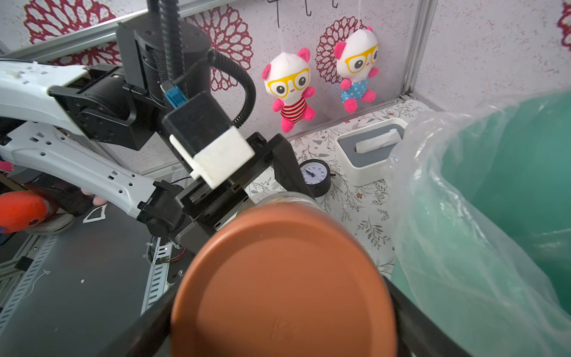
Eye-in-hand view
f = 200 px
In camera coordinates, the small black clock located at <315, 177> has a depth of 19 in.
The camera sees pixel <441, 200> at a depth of 5 in.
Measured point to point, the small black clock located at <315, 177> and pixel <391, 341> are 17 in apart.
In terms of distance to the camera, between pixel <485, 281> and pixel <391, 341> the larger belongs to pixel <485, 281>.
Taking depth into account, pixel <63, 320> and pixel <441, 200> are 28 in apart.
